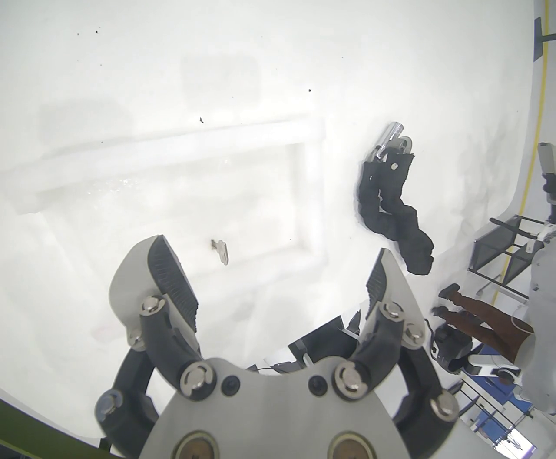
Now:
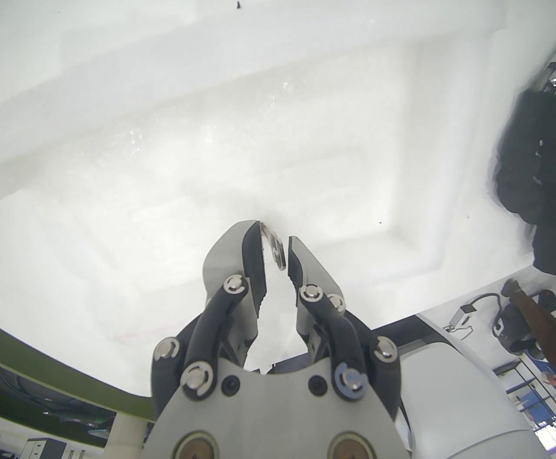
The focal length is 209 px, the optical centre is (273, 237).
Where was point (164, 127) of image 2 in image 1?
[150, 177]
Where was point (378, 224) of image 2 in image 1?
[289, 241]
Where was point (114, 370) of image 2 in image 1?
[63, 397]
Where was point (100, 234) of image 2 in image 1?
[87, 247]
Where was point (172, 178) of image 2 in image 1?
[151, 208]
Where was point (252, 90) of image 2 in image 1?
[206, 161]
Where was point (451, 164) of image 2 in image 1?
[328, 203]
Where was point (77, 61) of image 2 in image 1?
[98, 135]
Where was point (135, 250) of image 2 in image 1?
[113, 260]
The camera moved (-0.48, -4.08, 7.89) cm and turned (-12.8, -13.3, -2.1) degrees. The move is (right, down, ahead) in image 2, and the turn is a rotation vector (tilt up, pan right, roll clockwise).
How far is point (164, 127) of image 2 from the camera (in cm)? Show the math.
In image 1: (150, 177)
Lens distortion: small
Corrected for the turn = (150, 177) rotated by (12.8, 13.3, 2.1) degrees = (204, 128)
Shift in x = 204 - 164 = 40 px
Pixels from centre = 204 - 273 = -69 px
Depth = (focal length * move right - pixels from centre * move ahead) / shift = (209 * (-0.48) - (-69) * 7.89) / 40 = (-100.32 - (-544.41)) / 40 = 444.09 / 40 = 11.1 cm
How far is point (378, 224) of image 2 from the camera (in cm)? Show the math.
In image 1: (289, 241)
Lens distortion: small
Corrected for the turn = (289, 241) rotated by (12.8, 13.3, 2.1) degrees = (341, 194)
Shift in x = 341 - 378 = -37 px
Pixels from centre = 341 - 273 = 68 px
Depth = (focal length * move right - pixels from centre * move ahead) / shift = (209 * (-0.48) - 68 * 7.89) / (-37) = (-100.32 - 536.52) / (-37) = -636.84 / (-37) = 17.2 cm
